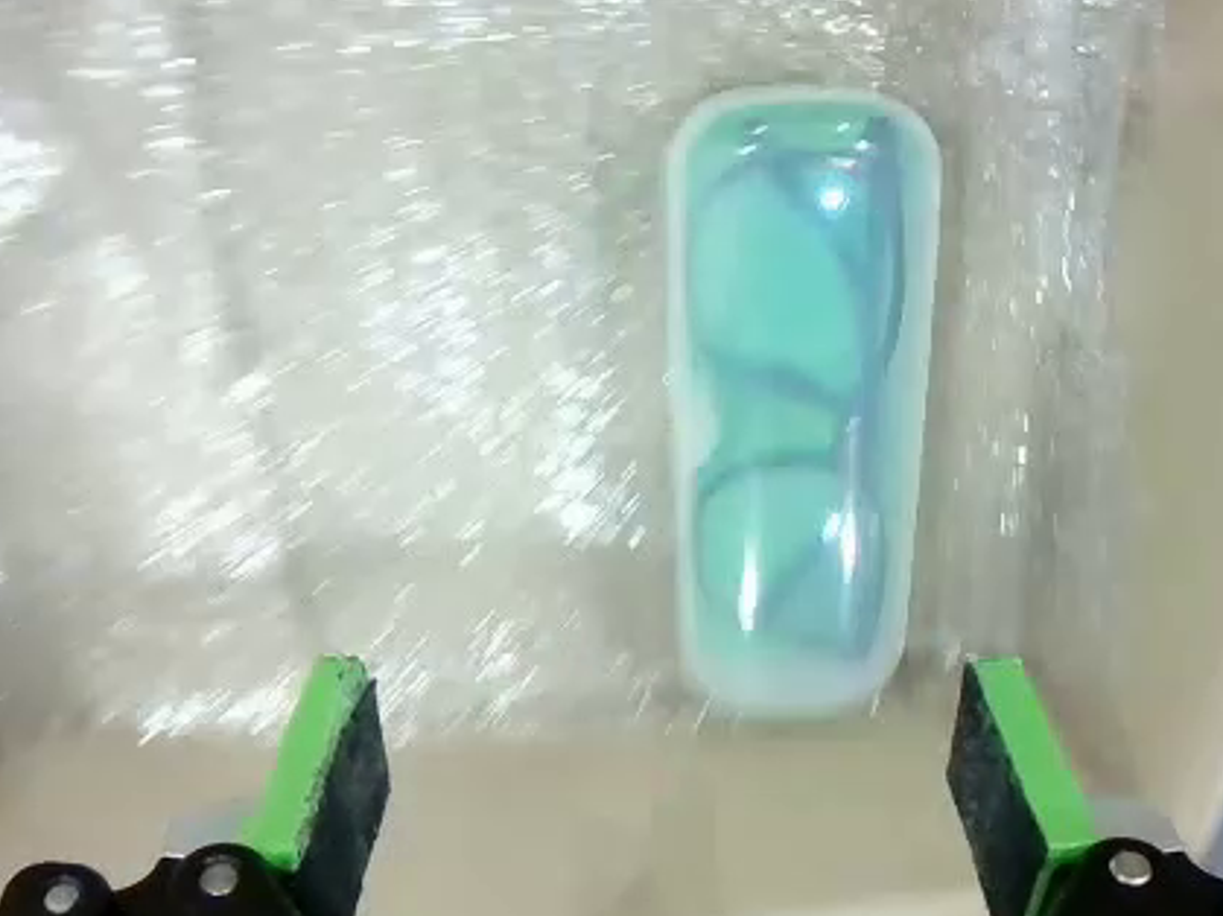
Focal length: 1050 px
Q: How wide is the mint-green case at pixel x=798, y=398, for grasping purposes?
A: 2.3 inches
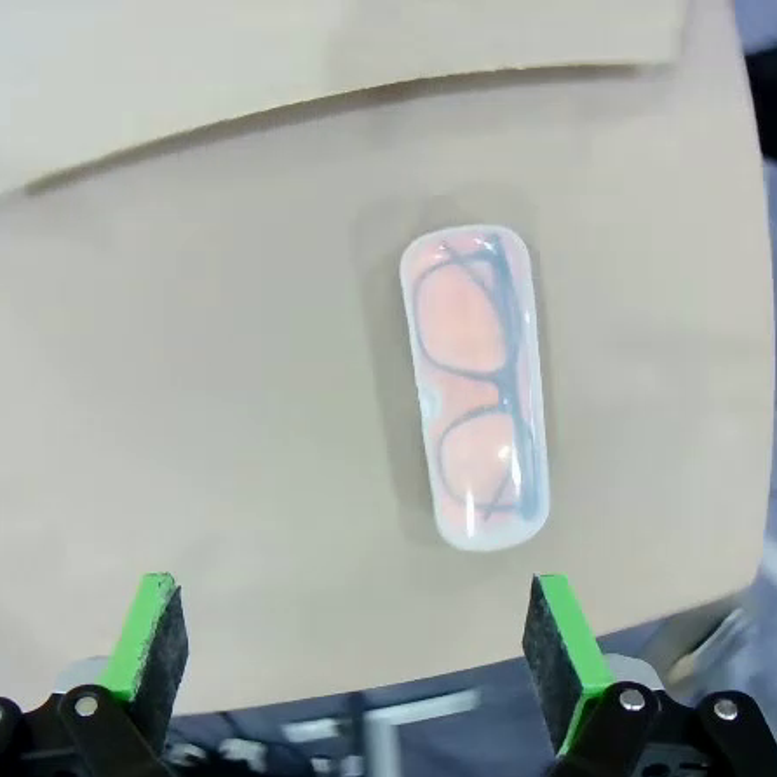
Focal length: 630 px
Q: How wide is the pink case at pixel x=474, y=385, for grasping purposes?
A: 2.6 inches
